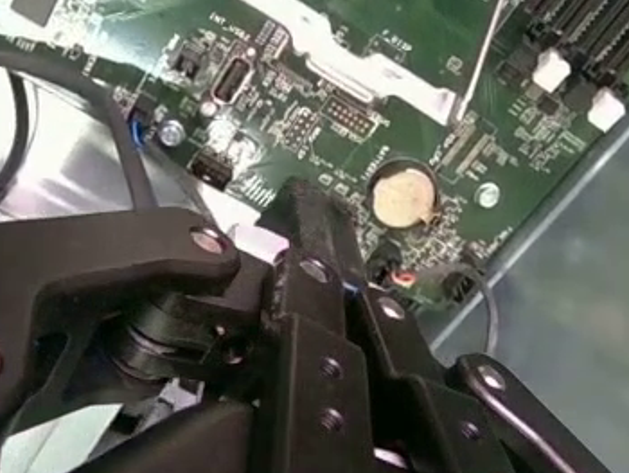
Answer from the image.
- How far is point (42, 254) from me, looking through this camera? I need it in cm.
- Approx. 8.7 centimeters.
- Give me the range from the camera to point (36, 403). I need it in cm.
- Approx. 9.2 centimeters.
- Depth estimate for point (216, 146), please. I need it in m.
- Approx. 0.222 meters.
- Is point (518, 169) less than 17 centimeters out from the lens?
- No.
